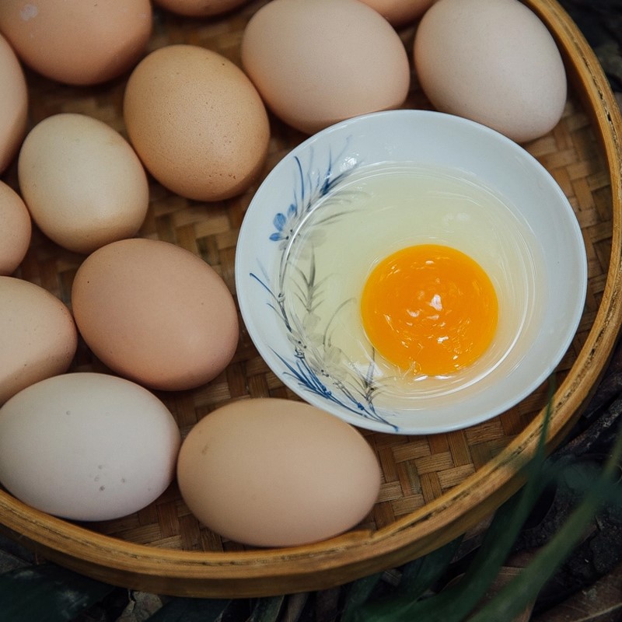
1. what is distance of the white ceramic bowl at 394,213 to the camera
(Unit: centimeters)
Around 33.0 centimeters.
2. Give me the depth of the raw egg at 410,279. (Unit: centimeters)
It's roughly 31.8 centimeters from the lens.
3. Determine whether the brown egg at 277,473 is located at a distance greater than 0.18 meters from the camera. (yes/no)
yes
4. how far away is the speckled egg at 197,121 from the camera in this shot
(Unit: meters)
That's 0.314 meters.
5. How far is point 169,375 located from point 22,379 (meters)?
Straight line: 0.040 meters.
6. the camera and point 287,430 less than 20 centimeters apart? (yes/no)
no
